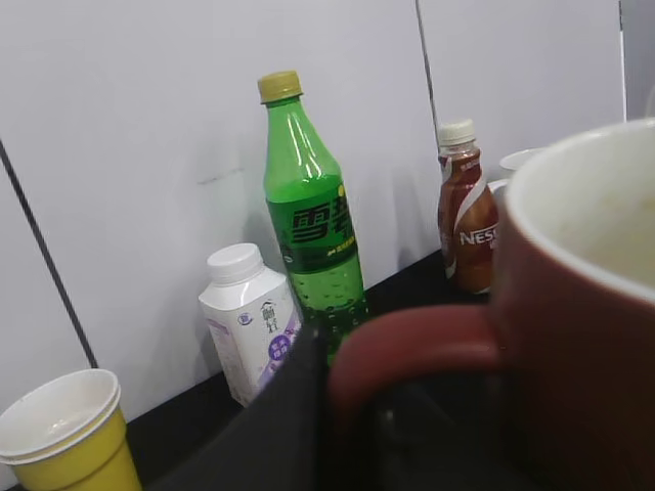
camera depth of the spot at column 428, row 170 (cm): 55.7
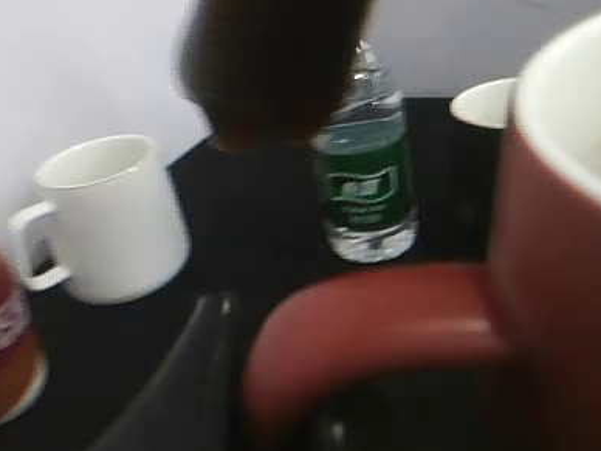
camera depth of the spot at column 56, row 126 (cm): 59.3
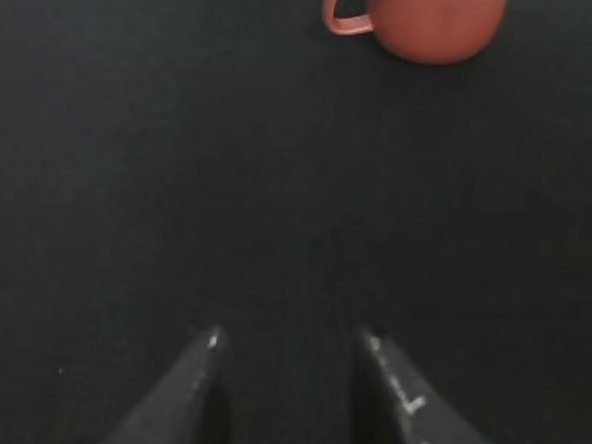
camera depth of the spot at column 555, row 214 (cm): 36.0
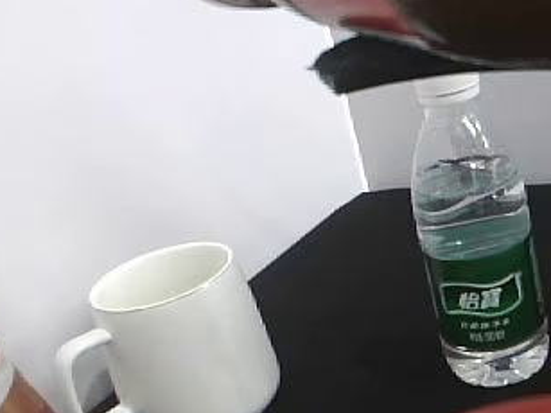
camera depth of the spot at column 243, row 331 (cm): 49.1
